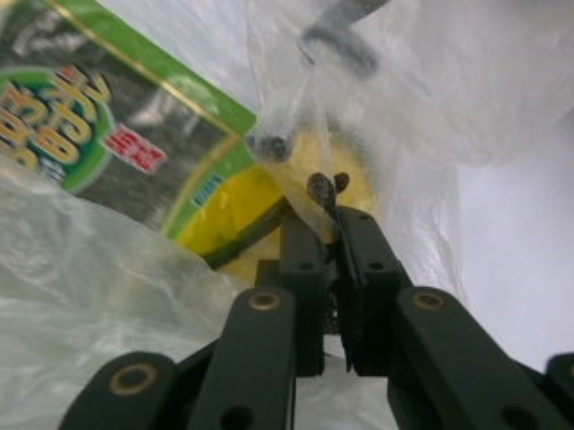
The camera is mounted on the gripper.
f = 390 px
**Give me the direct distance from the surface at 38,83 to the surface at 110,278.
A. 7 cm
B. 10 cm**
A

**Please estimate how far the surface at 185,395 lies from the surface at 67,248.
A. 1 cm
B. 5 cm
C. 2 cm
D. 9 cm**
D

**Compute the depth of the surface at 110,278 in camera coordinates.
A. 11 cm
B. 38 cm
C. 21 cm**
A

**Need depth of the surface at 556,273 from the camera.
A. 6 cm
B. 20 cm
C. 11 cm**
B

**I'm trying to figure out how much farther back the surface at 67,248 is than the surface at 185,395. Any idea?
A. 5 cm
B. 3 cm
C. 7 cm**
C

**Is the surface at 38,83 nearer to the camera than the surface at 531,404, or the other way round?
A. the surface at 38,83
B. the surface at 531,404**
B

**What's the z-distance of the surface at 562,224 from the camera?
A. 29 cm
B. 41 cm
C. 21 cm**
C

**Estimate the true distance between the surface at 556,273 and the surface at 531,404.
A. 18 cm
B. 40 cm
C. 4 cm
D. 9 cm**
A

